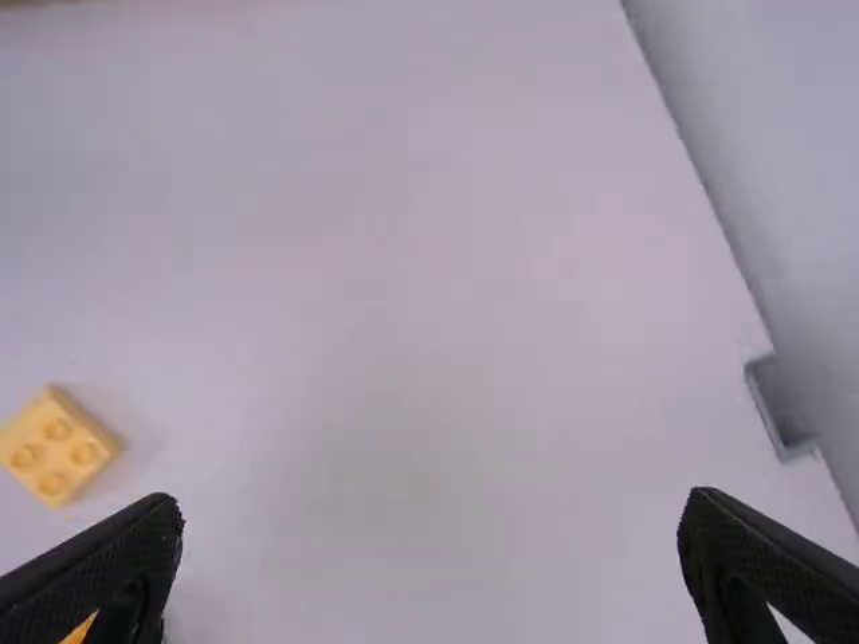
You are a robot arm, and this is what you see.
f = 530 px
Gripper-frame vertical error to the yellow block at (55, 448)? 72 millimetres down
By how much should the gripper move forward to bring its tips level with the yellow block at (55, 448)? 109 millimetres
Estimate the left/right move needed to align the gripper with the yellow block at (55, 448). 164 millimetres to the left
